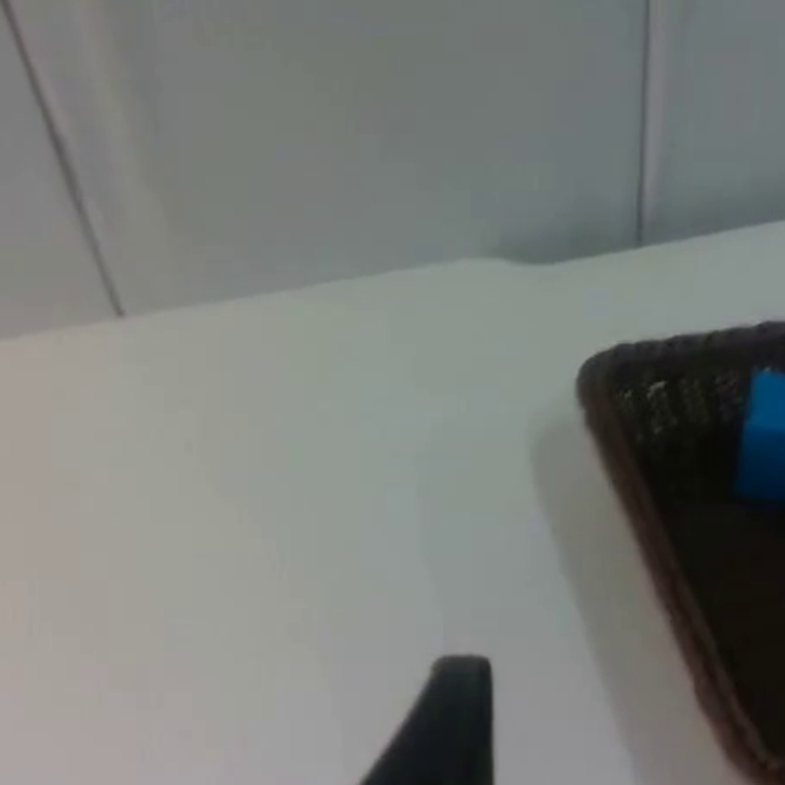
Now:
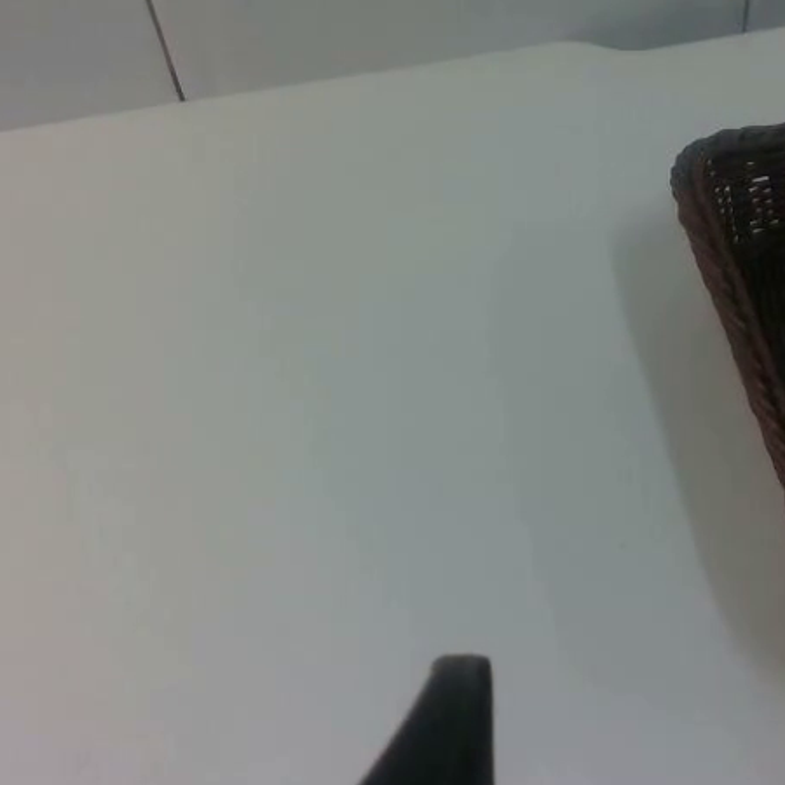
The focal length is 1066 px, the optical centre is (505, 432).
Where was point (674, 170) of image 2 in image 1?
[578, 379]
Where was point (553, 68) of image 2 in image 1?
[468, 282]
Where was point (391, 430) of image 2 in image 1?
[319, 628]
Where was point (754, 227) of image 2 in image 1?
[655, 427]
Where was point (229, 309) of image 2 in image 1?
[161, 513]
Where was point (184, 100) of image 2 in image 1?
[121, 315]
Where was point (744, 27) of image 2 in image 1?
[638, 238]
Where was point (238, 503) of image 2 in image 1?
[167, 708]
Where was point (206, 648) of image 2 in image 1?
out of view
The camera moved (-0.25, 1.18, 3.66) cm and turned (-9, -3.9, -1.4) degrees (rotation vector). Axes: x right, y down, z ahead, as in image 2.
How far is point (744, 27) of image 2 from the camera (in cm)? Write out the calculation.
Same point in image 1: (638, 238)
Lens distortion: small
With the camera's turn undone = (638, 238) rotated by (9, 3.9, 1.4) degrees = (727, 60)
Disparity in y = 60 - 27 = 33 px
Pixels from centre = 60 - 432 = -372 px
Depth = (focal length · move down - pixels from centre · move ahead) / disparity = (1066 · 1.18 - (-372) · 3.66) / 33 = (1257.88 - (-1361.52)) / 33 = 2619.4 / 33 = 79.4 cm
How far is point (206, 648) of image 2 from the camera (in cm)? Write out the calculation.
Same point in image 1: out of view, so can't triangulate
Estimated depth ≈ 45.7 cm
